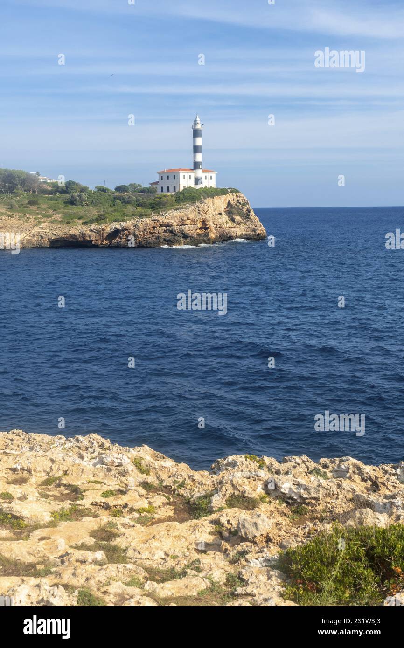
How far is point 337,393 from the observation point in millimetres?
29703

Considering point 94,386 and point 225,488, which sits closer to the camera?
point 225,488

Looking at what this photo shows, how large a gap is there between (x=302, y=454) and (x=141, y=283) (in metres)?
47.5

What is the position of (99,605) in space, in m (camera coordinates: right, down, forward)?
(-1.77, 4.88, 9.31)

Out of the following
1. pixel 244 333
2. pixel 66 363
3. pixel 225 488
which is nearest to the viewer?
pixel 225 488

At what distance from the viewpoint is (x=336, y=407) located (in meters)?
27.9

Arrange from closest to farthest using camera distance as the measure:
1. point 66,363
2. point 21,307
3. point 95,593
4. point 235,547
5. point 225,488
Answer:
point 95,593, point 235,547, point 225,488, point 66,363, point 21,307

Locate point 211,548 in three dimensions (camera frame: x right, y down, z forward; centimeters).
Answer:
(22, 521, 1248)

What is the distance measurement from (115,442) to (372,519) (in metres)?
14.9

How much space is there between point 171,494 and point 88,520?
10.3ft

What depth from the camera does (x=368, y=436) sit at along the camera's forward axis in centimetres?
2523

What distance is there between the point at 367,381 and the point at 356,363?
347 centimetres

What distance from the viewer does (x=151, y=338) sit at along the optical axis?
42156 mm

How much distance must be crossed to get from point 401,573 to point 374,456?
45.6 ft

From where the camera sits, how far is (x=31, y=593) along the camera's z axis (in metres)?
9.21

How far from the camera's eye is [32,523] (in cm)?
1317

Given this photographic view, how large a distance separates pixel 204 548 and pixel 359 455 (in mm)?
13025

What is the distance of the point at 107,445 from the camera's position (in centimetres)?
1933

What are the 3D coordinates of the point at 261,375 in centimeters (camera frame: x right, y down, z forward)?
(368, 316, 3303)

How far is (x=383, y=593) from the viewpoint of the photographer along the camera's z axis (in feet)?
32.2

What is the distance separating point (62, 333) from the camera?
43812 mm

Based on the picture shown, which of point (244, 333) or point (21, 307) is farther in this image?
point (21, 307)

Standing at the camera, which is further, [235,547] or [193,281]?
[193,281]
